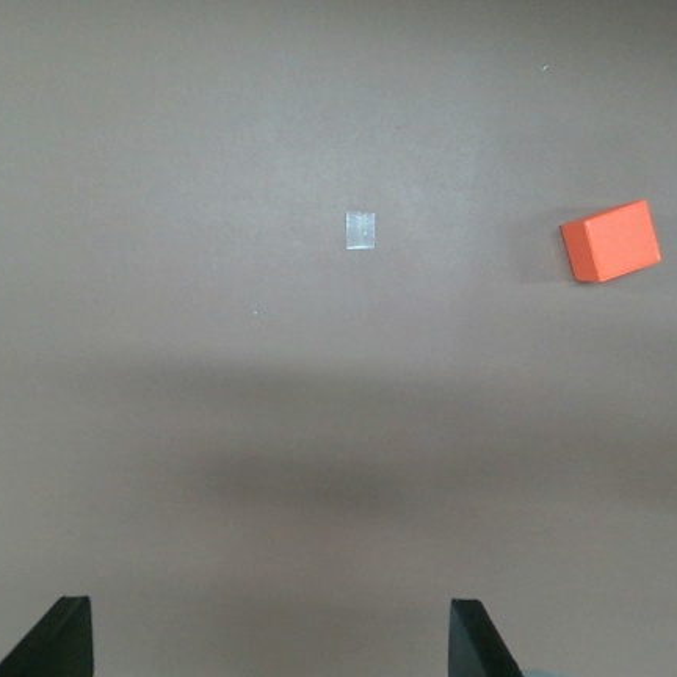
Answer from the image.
**What's the left/right, up/down, in/out move that gets the jaws onto the orange cube? A rough figure will do.**
Right: 0.24 meters / up: 0.14 meters / forward: 0.31 meters.

